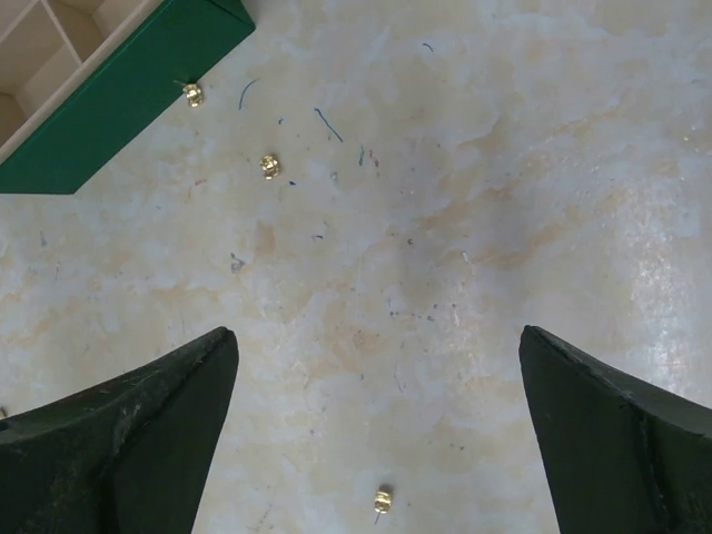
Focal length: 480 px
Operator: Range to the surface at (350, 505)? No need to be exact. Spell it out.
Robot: Thirty centimetres
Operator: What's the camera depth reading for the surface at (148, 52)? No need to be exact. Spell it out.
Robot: Twenty-five centimetres
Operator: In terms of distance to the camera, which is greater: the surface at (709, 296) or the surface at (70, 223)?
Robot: The surface at (70, 223)
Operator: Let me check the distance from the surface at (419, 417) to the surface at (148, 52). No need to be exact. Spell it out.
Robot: Twenty-four centimetres
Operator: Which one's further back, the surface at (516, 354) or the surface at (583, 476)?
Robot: The surface at (516, 354)
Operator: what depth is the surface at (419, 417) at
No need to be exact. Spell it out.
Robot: Twenty-seven centimetres
